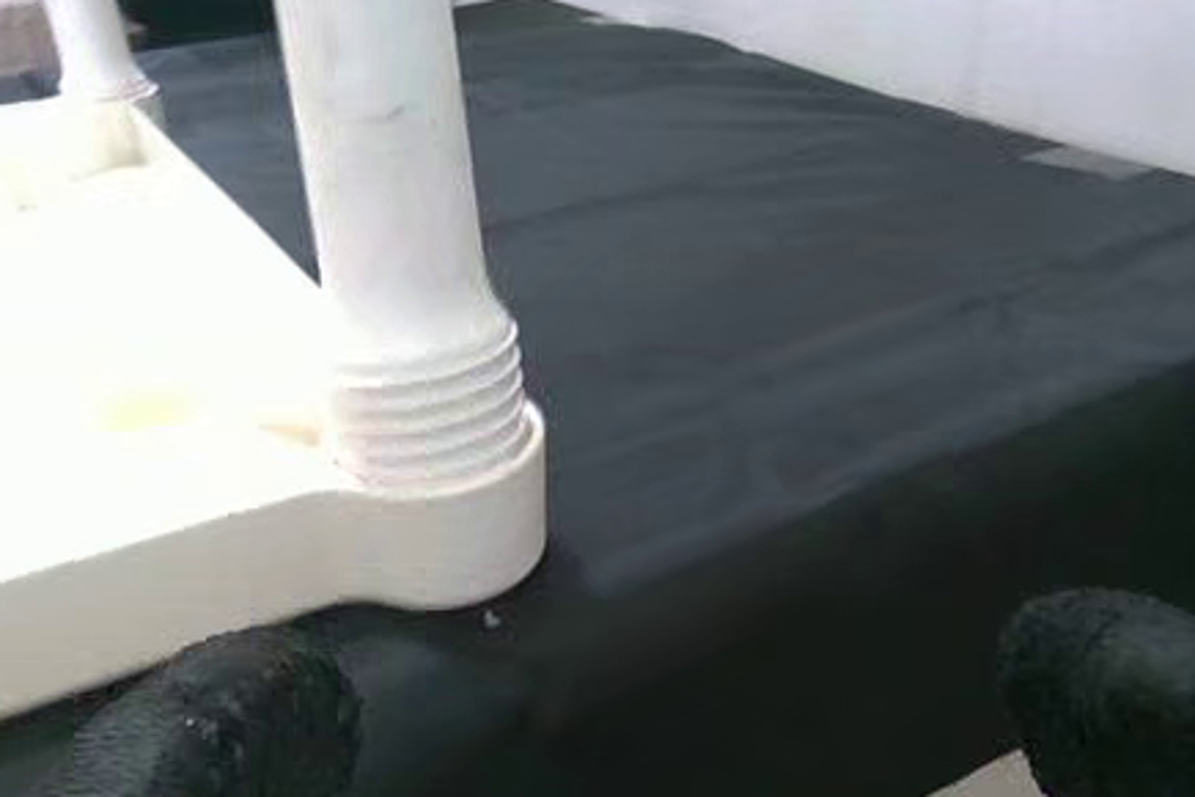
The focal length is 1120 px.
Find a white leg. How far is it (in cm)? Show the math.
Location: (427, 413)
Opposite edges: (310, 202), (471, 181)
Apparent span = √((471 - 310)² + (202 - 181)²) = 162 px
Real span ≈ 3.3 cm
Depth = focal length · real span / apparent span = 1120 · 3.3 / 162 = 22.8 cm
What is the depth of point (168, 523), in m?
0.240
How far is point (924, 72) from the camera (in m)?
0.709
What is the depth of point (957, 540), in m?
0.315
